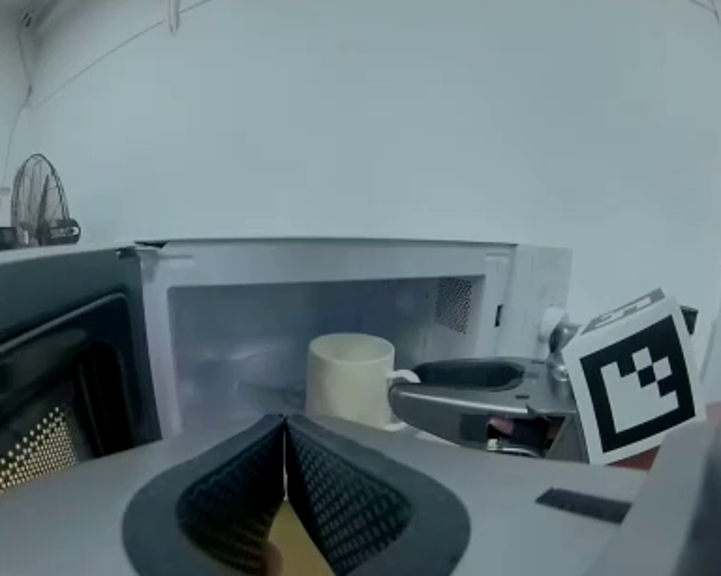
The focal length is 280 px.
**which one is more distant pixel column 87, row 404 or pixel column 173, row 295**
Pixel column 173, row 295.

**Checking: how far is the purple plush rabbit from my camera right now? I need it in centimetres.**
Purple plush rabbit not visible.

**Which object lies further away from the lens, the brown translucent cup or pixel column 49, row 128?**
Brown translucent cup not visible.

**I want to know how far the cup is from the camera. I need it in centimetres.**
About 22.9 cm.

